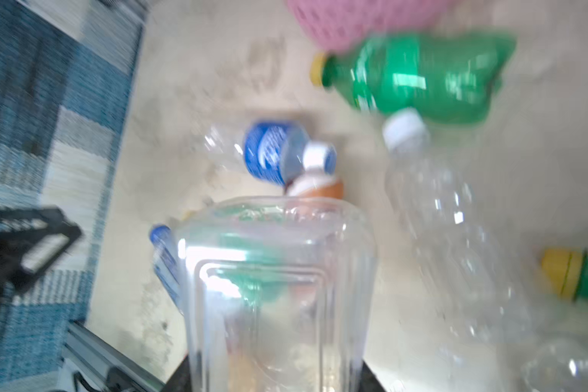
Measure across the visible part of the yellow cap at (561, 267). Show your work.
Real size ≈ 2.6 cm
Edge pixels: (556, 293), (565, 249)
Apparent size = √((565 - 556)² + (293 - 249)²) = 45 px
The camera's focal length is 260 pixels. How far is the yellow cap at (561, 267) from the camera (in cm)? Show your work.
Distance = focal length × real size / apparent size = 260 × 2.6 / 45 = 15.0 cm
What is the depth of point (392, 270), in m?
0.232
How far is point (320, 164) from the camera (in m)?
0.241
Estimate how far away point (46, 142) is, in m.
0.525
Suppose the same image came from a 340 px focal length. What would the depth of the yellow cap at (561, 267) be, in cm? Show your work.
Distance = focal length × real size / apparent size = 340 × 2.6 / 45 = 19.6 cm
